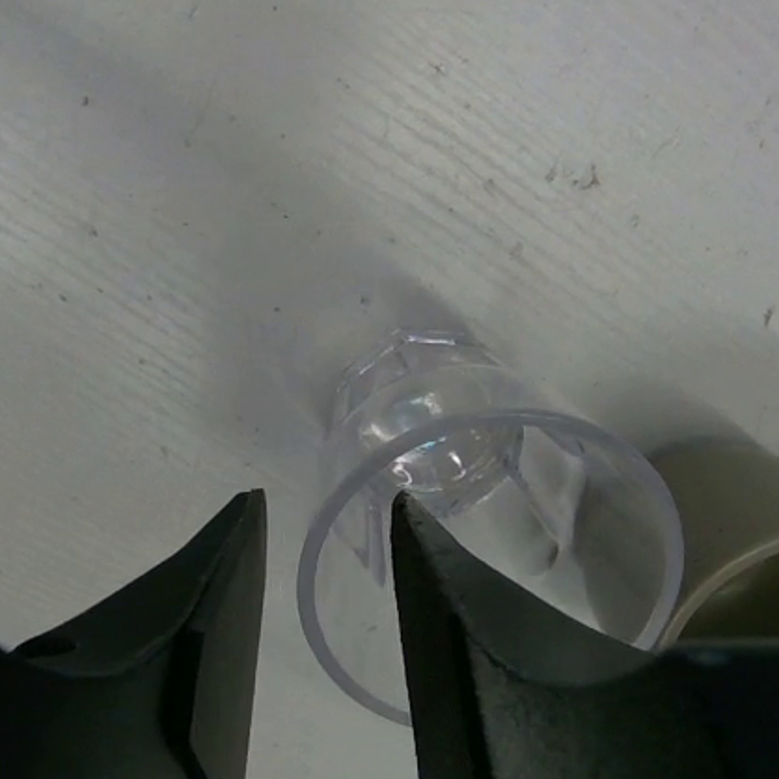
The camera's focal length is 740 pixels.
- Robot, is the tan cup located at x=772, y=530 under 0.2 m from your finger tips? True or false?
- true
